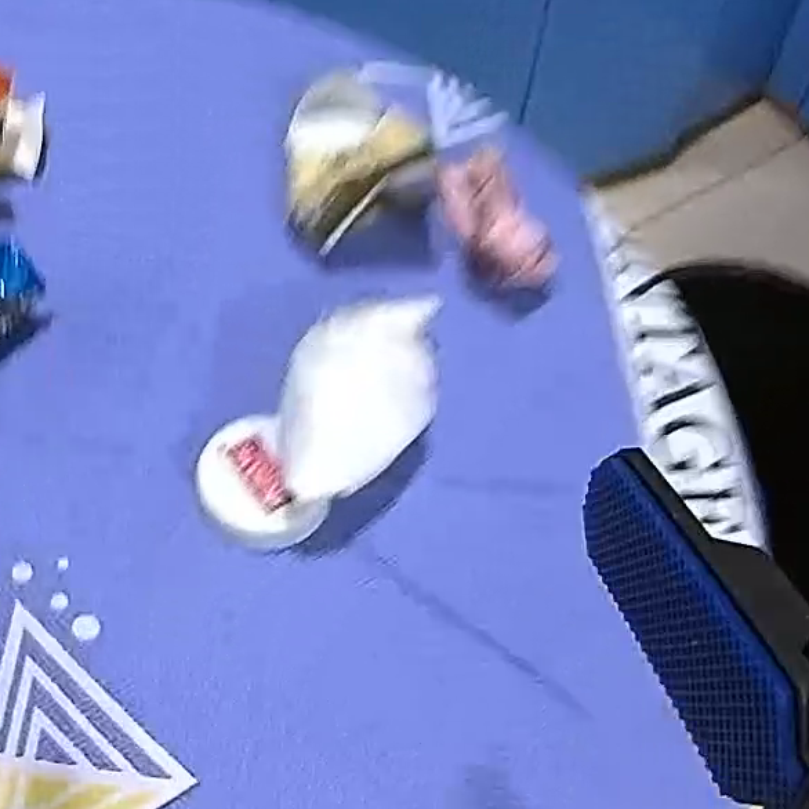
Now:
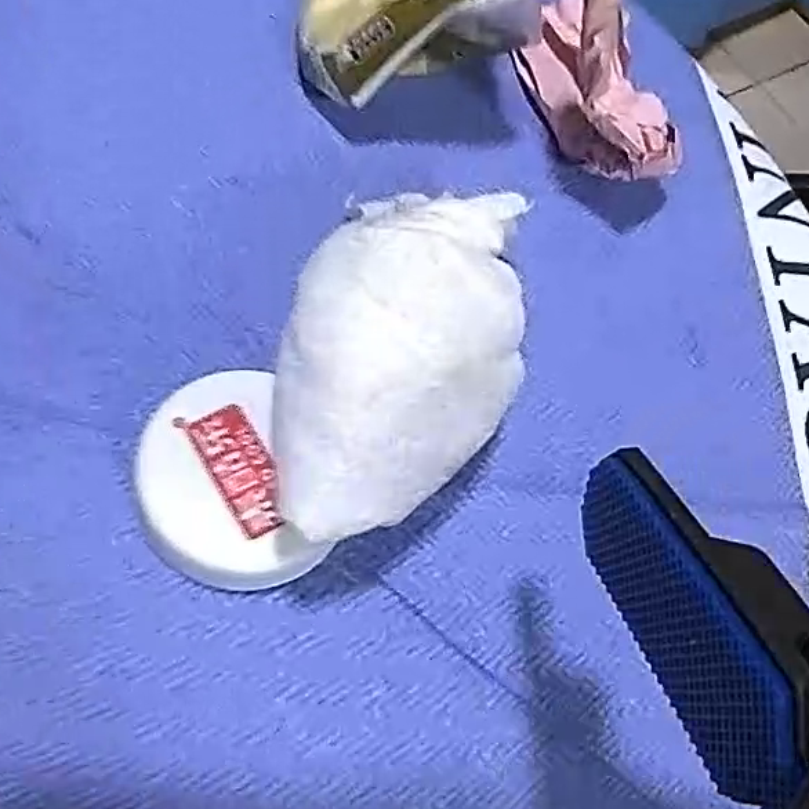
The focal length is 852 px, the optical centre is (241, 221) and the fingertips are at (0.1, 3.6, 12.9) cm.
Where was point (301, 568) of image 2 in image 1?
[302, 534]
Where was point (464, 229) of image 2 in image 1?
[398, 322]
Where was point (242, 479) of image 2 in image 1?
[262, 480]
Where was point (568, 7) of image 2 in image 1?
[469, 166]
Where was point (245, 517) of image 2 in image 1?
[265, 503]
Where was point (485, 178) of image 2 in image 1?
[415, 288]
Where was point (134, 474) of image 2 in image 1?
[195, 481]
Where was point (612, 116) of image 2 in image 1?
[499, 241]
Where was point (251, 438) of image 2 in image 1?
[267, 455]
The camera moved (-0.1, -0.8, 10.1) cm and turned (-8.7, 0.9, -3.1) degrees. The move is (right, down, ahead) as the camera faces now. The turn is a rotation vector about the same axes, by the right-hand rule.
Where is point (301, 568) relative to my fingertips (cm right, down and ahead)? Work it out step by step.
Same point in image 1: (302, 534)
Lens distortion: significant, but it mostly cancels in the depth
With the camera's turn undone = (302, 534) rotated by (8.7, -0.9, 3.1) degrees = (273, 396)
Shift in y = 396 - 568 = -172 px
Pixels from centre = 396 - 221 = 175 px
Depth = (focal length * move down - pixels from centre * move ahead) / shift = (852 * (-0.8) - 175 * 10.1) / (-172) = (-681.6 - 1767.5) / (-172) = -2449.1 / (-172) = 14.2 cm
Right of the camera: about 1.1 cm
Down from the camera: about 6.1 cm
Offset = (right, down, depth) - fingertips = (1.1, 6.1, 14.2) - (0.1, 3.6, 12.9) = (1.0, 2.5, 1.3) cm
Between the fingers? no
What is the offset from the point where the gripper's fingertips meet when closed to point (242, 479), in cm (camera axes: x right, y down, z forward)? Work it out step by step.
Same point in image 1: (262, 480)
Lens distortion: small
With the camera's turn undone = (262, 480) rotated by (8.7, -0.9, 3.1) degrees = (238, 344)
Shift in y = 344 - 479 = -135 px
Pixels from centre = 344 - 221 = 123 px
Depth = (focal length * move down - pixels from centre * move ahead) / shift = (852 * (-0.8) - 123 * 10.1) / (-135) = (-681.6 - 1242.3) / (-135) = -1923.9 / (-135) = 14.3 cm
Right of the camera = (x - centre x) * depth / focal length = (242 - 241) * 14.3 / 852 = 0.0 cm
Down from the camera = (y - centre y) * depth / focal length = (479 - 221) * 14.3 / 852 = 4.3 cm
Offset = (right, down, depth) - fingertips = (0.0, 4.3, 14.3) - (0.1, 3.6, 12.9) = (-0.1, 0.7, 1.4) cm
Between the fingers? maybe
